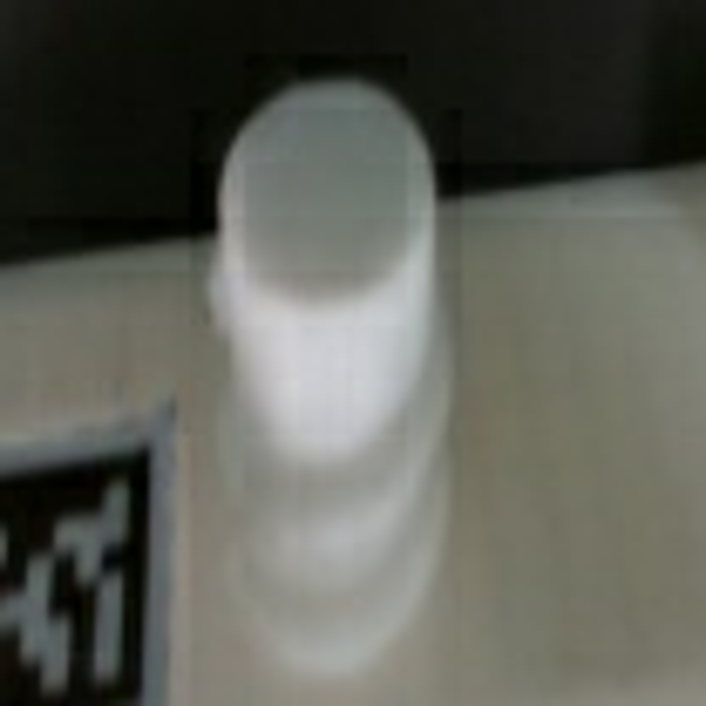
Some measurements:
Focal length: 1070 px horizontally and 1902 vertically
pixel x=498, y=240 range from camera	13 cm
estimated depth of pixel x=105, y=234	13 cm
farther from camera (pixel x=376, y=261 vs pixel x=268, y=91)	pixel x=268, y=91
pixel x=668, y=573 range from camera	11 cm
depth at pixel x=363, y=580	10 cm
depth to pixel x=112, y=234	13 cm
